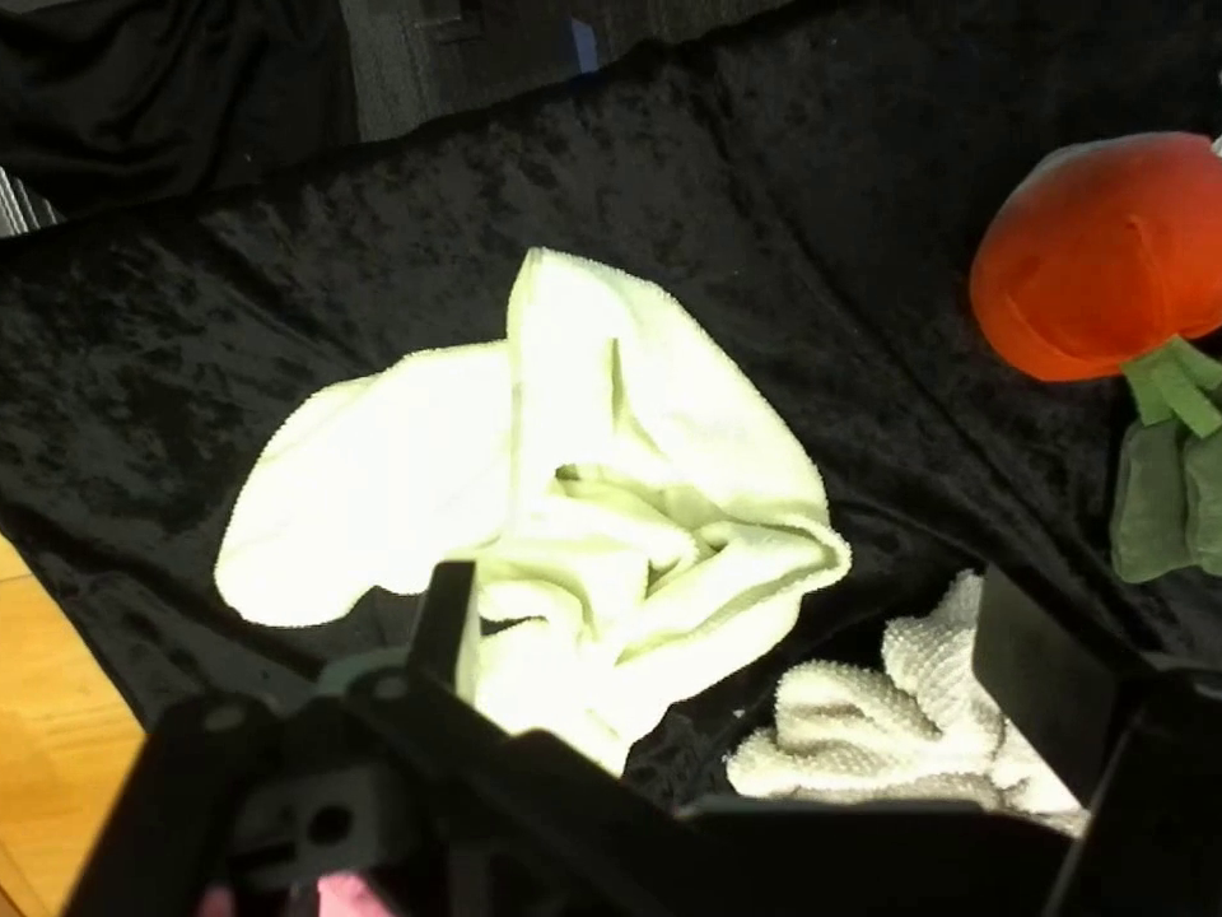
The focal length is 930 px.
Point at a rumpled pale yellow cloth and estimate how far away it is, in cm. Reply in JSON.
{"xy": [551, 508], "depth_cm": 37.2}
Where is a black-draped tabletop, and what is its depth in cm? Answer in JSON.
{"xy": [857, 263], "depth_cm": 35.7}
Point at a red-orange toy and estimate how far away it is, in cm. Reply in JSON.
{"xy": [1138, 280], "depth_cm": 28.2}
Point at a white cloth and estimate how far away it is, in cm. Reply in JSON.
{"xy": [895, 725], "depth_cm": 36.2}
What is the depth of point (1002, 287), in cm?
30.8
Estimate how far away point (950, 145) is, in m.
0.335
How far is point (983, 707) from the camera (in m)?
0.348
